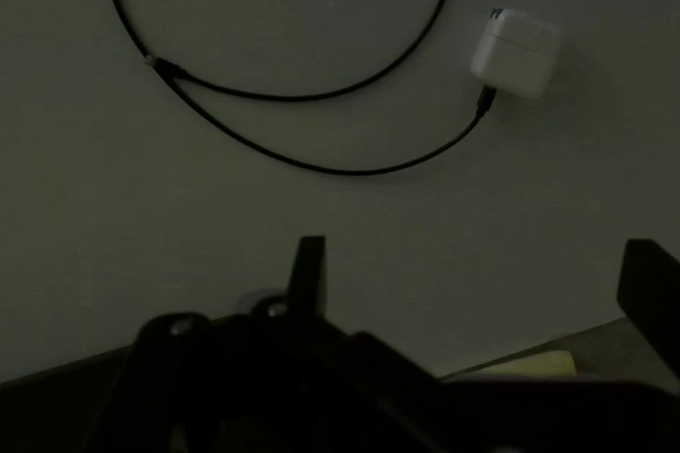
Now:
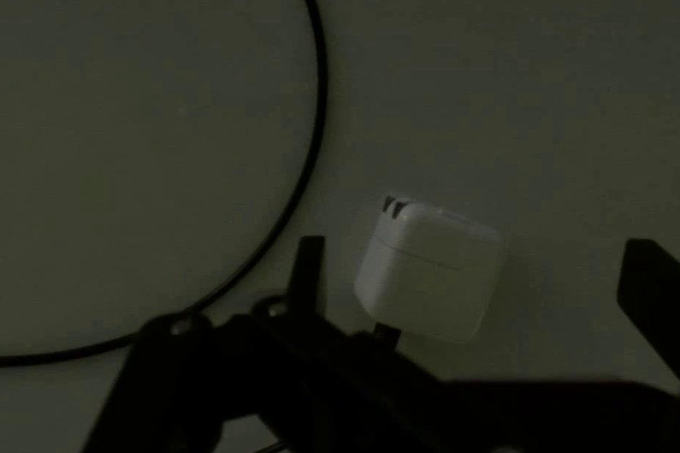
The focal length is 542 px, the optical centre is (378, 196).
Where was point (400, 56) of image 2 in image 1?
out of view
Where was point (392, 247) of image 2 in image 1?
[493, 35]
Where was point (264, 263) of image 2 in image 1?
[418, 51]
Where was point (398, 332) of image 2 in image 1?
[494, 91]
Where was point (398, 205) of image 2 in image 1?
[499, 10]
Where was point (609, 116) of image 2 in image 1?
out of view
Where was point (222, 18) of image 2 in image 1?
out of view
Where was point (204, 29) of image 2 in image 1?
out of view
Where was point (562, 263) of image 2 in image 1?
[610, 61]
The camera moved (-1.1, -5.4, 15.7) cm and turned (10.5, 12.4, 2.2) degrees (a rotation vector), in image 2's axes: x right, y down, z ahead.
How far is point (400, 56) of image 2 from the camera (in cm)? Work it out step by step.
Match in image 1: out of view, so can't triangulate
Depth ≈ 20.8 cm
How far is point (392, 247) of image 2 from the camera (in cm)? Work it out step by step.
Match in image 1: (493, 35)
Lens distortion: small
With the camera's turn undone = (493, 35) rotated by (-10.5, -12.4, -2.2) degrees = (368, 139)
Shift in y = 139 − 247 = -108 px
Pixels from centre = 139 − 196 = -57 px
Depth = (focal length × move down − pixels from centre × move ahead) ÷ shift = (542 × (-5.4) − (-57) × 15.7) ÷ (-108) = (-2926.8 − (-894.9)) ÷ (-108) = -2031.9 ÷ (-108) = 18.8 cm
